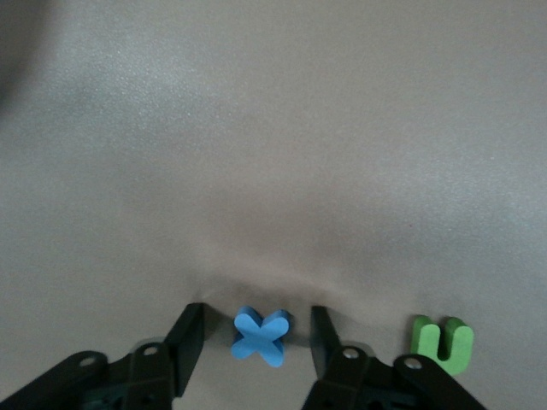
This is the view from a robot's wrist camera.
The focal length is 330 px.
(1) how far behind point (x=322, y=392), depth-wise, is point (x=272, y=324), in inches? Roughly is fine. Digits only.
Solution: 2
(2) Check whether the distance from the camera to point (x=13, y=260) exceeds 2 inches. (yes/no)
Solution: yes
(3) I want to know how far point (x=185, y=242) is from the camera. Use inches. Roughly is fine. Digits only.
Solution: 6
(4) I'm wondering how far point (x=13, y=260) is from point (x=498, y=20). Use inches. Roughly is fine. Digits only.
Solution: 9
